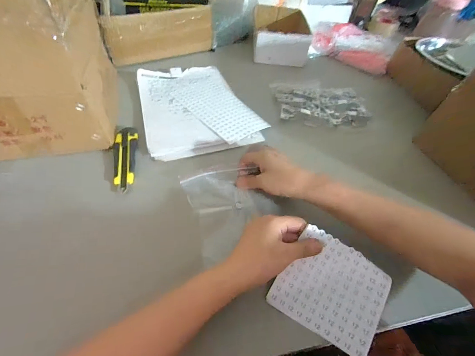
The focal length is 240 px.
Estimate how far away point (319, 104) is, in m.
0.606
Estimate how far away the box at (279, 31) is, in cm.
79.7
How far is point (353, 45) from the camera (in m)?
0.755
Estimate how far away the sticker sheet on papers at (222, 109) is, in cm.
58.3
